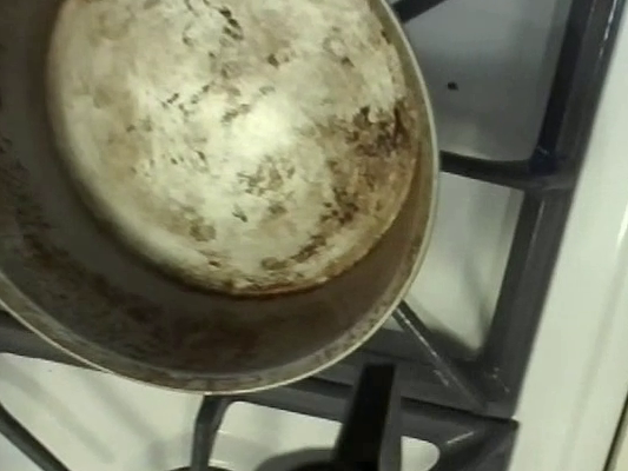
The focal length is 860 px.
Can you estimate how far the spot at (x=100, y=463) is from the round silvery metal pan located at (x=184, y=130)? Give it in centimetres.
Approx. 19 cm.

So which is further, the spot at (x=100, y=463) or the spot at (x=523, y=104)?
The spot at (x=100, y=463).

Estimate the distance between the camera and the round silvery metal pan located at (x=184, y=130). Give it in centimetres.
Approx. 33 cm.

